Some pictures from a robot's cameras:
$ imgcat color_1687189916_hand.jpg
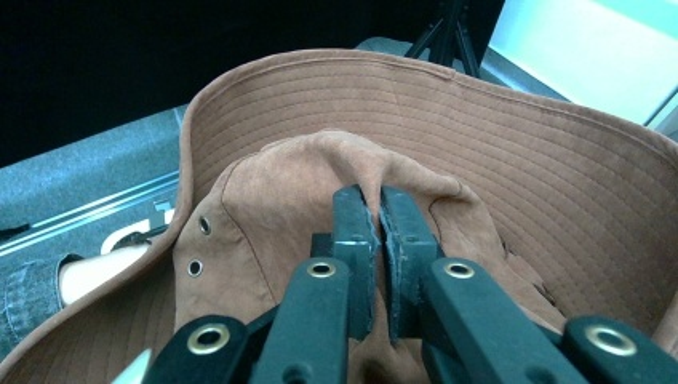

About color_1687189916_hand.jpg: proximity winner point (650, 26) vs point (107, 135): point (650, 26)
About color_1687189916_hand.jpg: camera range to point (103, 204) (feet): 4.0
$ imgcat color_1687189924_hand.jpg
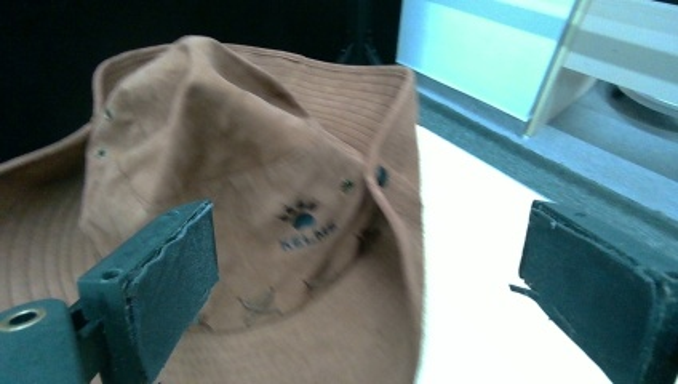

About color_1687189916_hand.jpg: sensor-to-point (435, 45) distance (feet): 4.8
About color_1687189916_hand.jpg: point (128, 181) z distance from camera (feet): 4.2
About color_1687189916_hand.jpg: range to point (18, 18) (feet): 3.1
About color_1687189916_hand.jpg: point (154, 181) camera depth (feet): 4.2
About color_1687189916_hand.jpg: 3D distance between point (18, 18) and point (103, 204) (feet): 1.9
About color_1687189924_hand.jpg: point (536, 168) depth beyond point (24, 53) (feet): 1.5
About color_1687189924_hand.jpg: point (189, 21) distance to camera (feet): 3.7
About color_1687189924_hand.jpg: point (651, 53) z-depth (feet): 3.6
